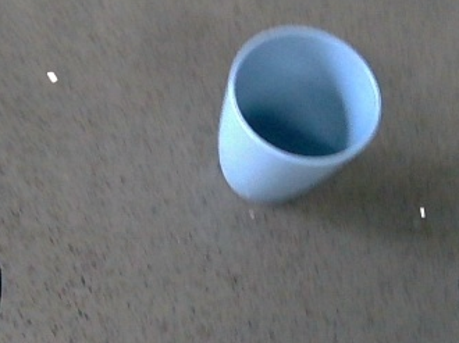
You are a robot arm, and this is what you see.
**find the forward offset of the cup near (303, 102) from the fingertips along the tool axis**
23.0 cm.

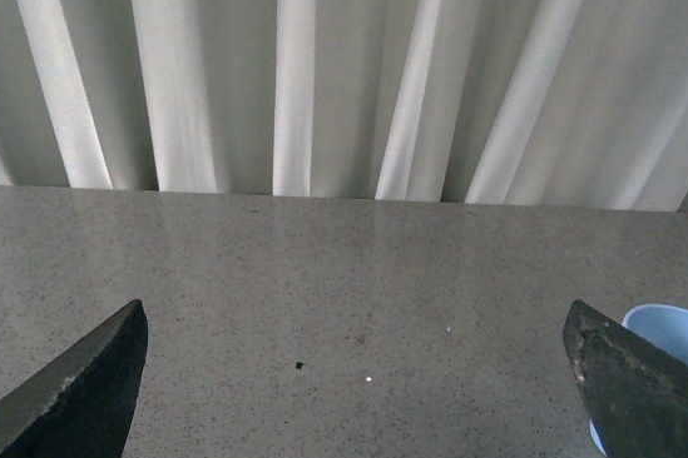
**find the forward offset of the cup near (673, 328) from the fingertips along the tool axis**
18.4 cm.

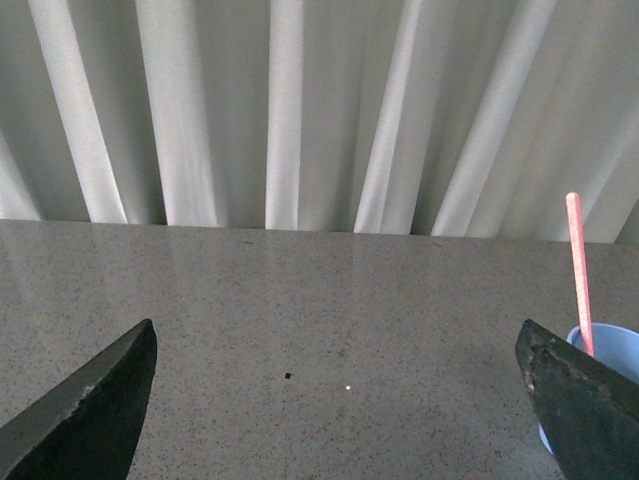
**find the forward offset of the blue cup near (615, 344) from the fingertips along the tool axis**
18.3 cm.

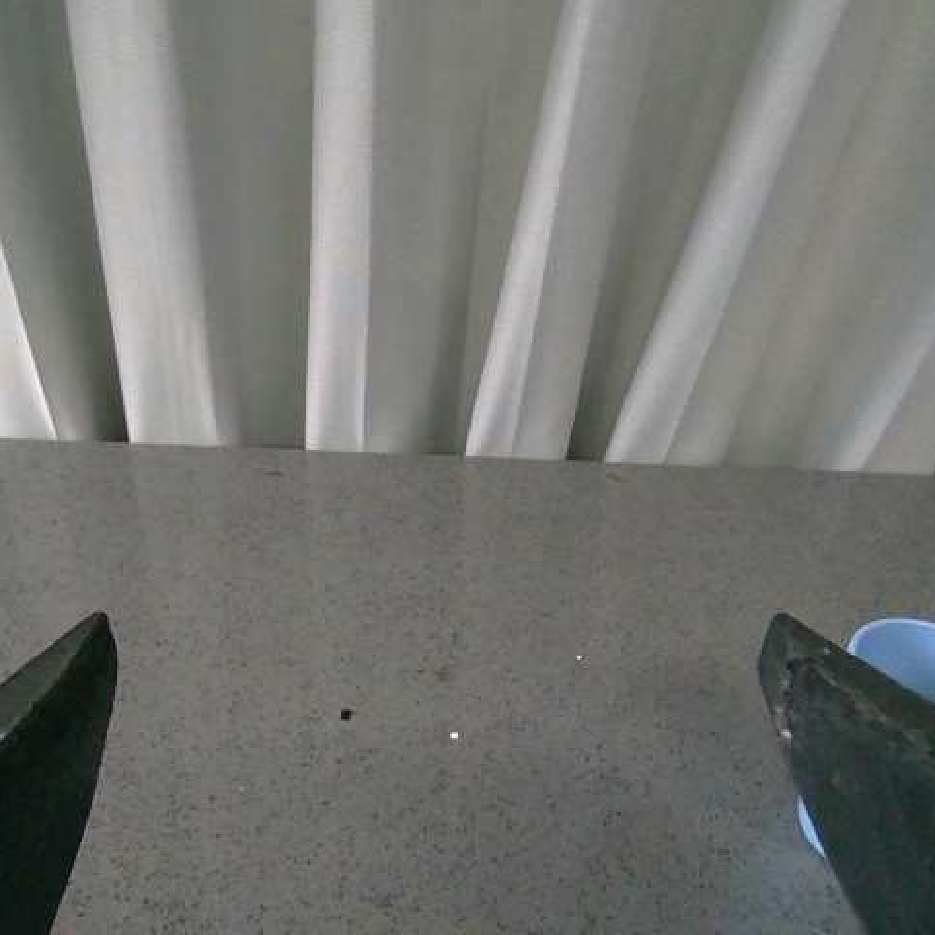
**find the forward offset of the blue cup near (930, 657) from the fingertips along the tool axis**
18.3 cm.

